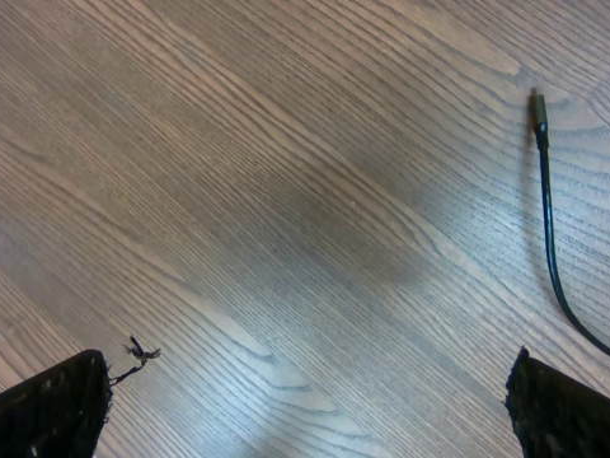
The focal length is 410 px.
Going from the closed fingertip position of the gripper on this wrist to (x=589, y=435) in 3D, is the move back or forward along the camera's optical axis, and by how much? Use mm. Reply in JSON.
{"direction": "back", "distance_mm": 26}

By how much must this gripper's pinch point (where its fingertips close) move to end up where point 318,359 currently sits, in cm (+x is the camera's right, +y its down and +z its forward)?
(1.0, 7.1, 23.6)

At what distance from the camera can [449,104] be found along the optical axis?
0.291 metres

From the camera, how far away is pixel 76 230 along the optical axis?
37.4 centimetres

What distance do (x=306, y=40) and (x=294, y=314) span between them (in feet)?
0.696

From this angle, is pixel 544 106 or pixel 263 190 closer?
pixel 544 106

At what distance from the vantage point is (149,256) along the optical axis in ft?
1.177

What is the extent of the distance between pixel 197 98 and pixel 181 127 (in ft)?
0.090

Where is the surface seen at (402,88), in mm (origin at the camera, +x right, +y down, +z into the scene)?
(70, -102, 297)

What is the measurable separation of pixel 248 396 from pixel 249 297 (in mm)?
86

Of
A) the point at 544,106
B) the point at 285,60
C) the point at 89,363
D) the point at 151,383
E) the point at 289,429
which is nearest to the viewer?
the point at 89,363

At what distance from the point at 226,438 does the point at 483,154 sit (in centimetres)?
31.2

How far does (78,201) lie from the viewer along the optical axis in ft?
1.215

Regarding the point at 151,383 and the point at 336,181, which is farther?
the point at 151,383

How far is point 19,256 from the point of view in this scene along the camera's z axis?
1.287 feet

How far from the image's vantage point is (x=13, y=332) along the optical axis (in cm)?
40.3

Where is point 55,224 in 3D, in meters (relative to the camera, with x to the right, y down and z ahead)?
(-0.227, -0.004, 0.379)

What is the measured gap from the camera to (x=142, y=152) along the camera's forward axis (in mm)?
351

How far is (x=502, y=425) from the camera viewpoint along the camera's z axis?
303mm

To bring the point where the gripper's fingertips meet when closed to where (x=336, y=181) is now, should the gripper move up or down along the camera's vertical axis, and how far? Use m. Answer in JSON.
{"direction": "up", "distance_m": 0.070}

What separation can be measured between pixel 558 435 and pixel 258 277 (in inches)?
10.74

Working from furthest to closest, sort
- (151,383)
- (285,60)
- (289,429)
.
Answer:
(151,383), (289,429), (285,60)

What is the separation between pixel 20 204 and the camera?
15.19 inches

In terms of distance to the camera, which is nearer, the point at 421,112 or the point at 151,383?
the point at 421,112

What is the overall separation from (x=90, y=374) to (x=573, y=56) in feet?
1.062

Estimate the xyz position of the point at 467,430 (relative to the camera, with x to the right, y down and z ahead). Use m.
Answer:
(0.123, 0.153, 0.309)

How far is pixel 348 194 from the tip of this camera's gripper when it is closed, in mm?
228
